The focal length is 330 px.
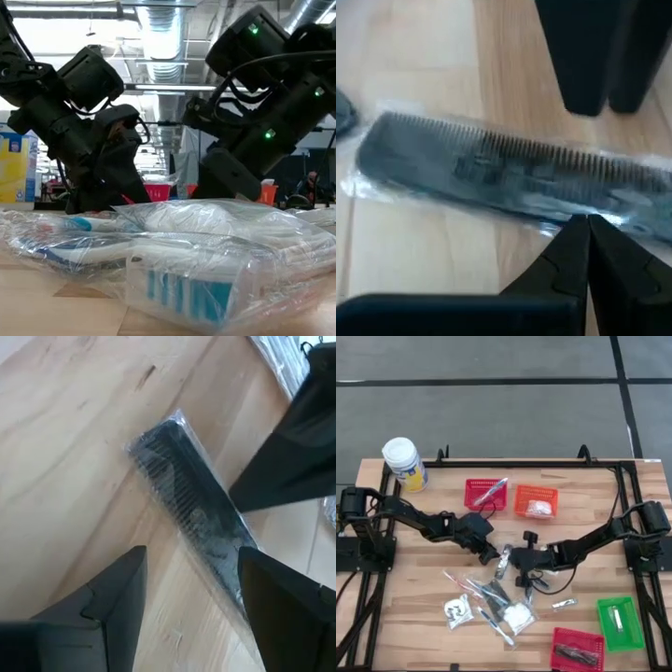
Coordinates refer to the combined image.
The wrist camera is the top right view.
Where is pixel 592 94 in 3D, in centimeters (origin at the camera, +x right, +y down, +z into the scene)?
(2.7, -2.2, 9.7)

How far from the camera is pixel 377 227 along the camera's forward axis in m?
0.109

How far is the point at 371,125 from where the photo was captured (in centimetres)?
12.5

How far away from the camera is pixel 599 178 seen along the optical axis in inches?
4.64

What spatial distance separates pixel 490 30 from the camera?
0.149 meters

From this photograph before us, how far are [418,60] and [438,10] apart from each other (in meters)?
0.030

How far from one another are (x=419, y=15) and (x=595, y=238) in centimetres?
12.3

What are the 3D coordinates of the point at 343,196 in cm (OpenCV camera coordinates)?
(-5.0, 0.9, 11.4)

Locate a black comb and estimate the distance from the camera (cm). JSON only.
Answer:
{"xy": [535, 180], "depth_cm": 11.7}

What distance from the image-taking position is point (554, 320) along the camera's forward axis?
3.4 cm

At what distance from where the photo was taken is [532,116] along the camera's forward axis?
13.0cm

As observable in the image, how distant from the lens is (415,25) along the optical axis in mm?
148

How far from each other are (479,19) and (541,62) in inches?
1.40

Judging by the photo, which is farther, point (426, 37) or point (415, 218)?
point (426, 37)

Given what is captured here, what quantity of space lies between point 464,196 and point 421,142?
0.086 feet

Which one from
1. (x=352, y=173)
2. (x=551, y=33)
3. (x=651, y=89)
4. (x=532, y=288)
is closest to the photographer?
(x=532, y=288)

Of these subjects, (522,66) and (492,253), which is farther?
(522,66)

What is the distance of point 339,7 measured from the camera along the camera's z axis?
150 millimetres
